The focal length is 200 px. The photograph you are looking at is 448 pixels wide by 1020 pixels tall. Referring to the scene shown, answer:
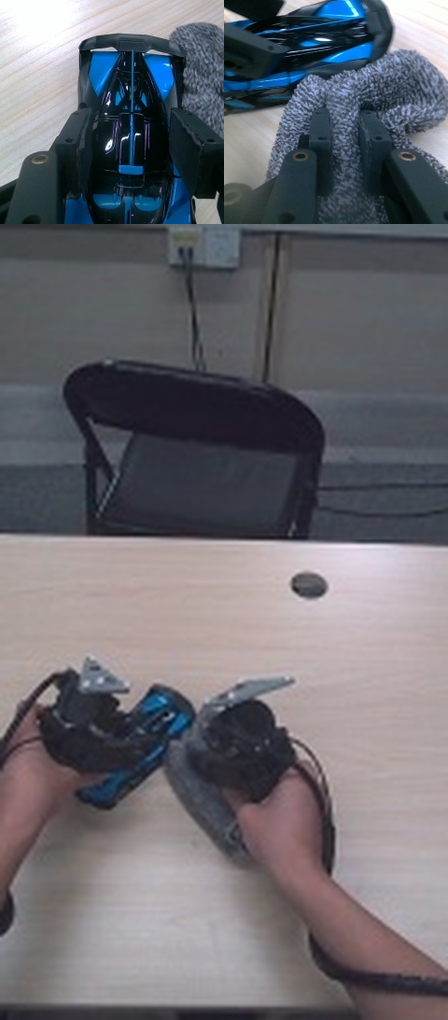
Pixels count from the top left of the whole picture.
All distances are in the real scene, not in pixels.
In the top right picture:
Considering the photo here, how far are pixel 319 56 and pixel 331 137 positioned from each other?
0.199 feet

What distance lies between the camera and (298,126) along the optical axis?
90 millimetres

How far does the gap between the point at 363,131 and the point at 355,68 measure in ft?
0.165

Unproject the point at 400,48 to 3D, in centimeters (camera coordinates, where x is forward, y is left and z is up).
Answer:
(15.1, -4.7, 4.7)

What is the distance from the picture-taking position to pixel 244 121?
0.136 metres

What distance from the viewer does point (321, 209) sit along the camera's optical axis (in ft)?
0.237

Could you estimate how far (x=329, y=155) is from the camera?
68 mm

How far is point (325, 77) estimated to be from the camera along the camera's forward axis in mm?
116

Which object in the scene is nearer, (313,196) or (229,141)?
(313,196)

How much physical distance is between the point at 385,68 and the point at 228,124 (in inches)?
4.37

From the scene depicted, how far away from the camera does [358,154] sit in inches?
3.09

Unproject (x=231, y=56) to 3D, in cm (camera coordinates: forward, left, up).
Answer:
(8.9, 4.7, 2.5)

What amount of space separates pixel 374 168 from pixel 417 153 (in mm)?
15

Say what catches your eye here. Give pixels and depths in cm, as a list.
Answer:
- grey cloth (387, 89): 8.6 cm

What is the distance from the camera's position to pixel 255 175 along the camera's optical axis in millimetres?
121

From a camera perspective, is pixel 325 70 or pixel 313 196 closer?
pixel 313 196

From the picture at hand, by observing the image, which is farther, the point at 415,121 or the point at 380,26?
the point at 380,26

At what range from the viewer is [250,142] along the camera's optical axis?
0.129m
